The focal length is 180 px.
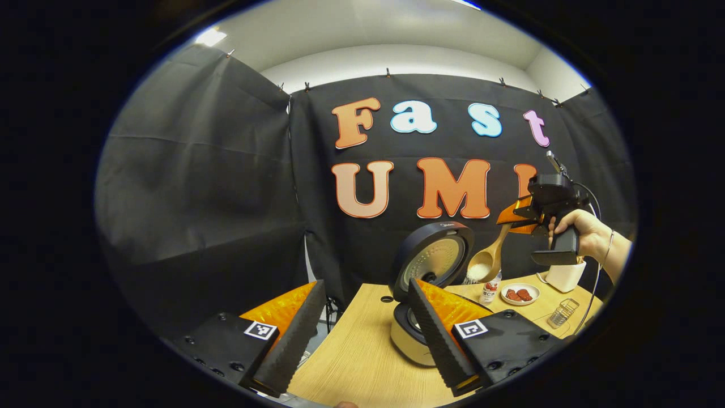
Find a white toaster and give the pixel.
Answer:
(563, 276)

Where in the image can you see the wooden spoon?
[488, 259]

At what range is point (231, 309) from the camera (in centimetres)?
45.4

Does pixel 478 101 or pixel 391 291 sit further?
pixel 478 101

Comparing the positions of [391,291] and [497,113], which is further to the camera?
[497,113]

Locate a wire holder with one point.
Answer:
[562,313]

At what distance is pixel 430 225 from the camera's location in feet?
1.214

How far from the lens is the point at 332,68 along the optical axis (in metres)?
0.930

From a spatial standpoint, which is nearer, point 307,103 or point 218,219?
point 218,219

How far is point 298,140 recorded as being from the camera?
0.971 meters

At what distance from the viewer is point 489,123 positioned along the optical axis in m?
0.676

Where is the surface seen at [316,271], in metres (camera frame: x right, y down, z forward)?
(-0.285, 0.475, 1.041)

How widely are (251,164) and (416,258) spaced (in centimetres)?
77.3

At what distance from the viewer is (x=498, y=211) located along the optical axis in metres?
0.694

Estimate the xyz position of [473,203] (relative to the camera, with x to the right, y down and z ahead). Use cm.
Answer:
(50.8, -0.9, 72.1)

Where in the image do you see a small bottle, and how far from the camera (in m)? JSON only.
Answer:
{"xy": [490, 288], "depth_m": 0.491}

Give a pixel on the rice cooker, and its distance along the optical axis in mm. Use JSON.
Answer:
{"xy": [409, 334], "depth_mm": 294}

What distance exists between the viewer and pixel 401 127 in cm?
81.8

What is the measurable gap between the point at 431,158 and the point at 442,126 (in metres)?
0.217

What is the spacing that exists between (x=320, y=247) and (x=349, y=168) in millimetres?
547

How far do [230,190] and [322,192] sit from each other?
0.519 meters

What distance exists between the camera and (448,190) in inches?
29.50
